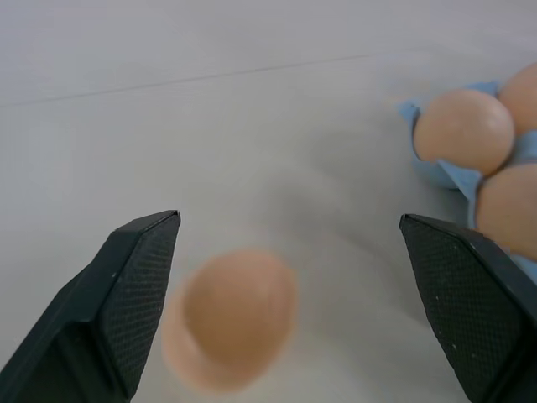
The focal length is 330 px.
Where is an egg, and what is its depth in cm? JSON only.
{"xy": [465, 129], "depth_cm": 14.2}
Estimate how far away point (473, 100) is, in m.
0.144
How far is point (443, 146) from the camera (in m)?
0.146
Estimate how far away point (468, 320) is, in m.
0.069
